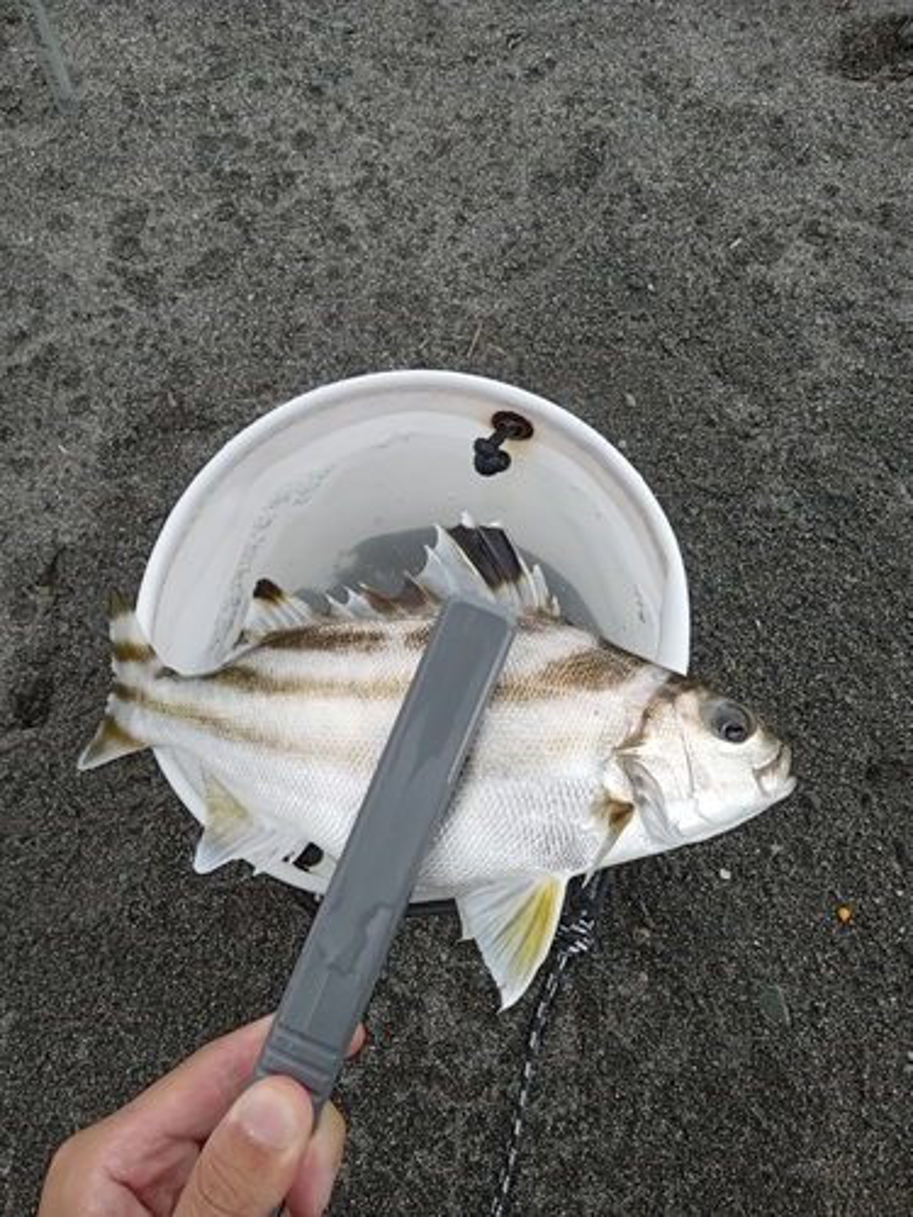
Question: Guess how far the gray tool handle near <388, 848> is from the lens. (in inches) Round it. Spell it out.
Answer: Nineteen inches

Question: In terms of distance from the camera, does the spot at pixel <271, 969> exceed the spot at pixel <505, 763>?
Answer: Yes

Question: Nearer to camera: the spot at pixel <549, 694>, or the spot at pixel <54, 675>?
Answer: The spot at pixel <549, 694>

